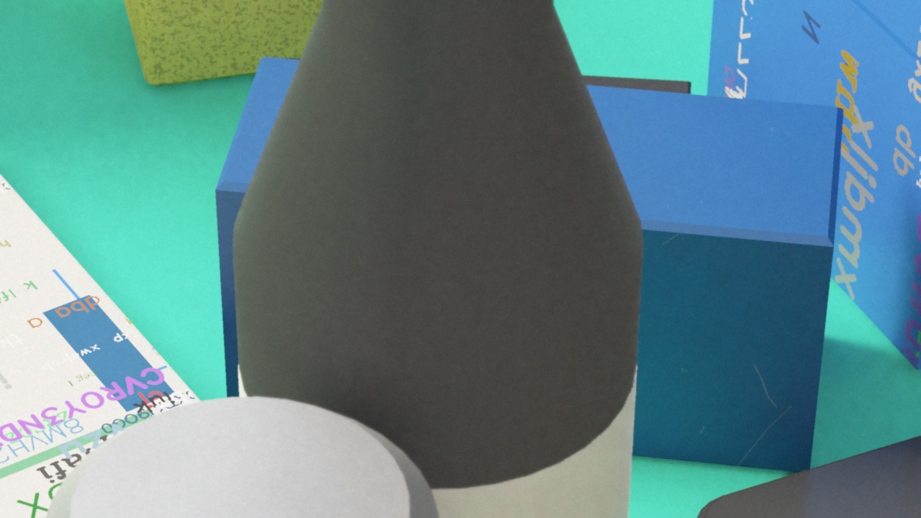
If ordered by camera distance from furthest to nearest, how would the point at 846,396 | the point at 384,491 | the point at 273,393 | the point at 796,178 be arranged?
the point at 846,396
the point at 796,178
the point at 273,393
the point at 384,491

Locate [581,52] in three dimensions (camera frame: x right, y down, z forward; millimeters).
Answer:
(29, -50, 714)

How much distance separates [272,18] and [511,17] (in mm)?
306

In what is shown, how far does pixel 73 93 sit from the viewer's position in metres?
0.699

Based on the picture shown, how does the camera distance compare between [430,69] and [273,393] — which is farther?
[273,393]

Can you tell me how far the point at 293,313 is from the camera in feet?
1.357

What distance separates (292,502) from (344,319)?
0.030 metres

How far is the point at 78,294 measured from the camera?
0.600 meters

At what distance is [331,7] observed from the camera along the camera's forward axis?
400 millimetres

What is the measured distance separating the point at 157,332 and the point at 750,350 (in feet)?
0.434

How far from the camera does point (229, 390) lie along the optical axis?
1.978 ft

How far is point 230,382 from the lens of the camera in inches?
23.68

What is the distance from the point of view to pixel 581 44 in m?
0.717

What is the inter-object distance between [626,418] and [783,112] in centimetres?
16.5

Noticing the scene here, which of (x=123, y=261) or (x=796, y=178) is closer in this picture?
(x=796, y=178)

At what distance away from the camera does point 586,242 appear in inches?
16.25

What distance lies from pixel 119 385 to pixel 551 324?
185 mm

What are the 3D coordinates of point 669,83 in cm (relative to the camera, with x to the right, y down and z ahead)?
(4.7, -4.0, 66.8)

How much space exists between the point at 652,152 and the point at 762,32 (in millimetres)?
75

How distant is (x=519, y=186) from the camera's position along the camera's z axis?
0.403 m

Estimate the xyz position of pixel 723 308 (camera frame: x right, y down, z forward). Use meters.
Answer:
(0.051, 0.010, 0.571)

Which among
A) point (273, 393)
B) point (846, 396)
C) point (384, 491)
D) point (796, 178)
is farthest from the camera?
point (846, 396)

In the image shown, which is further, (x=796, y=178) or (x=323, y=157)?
(x=796, y=178)
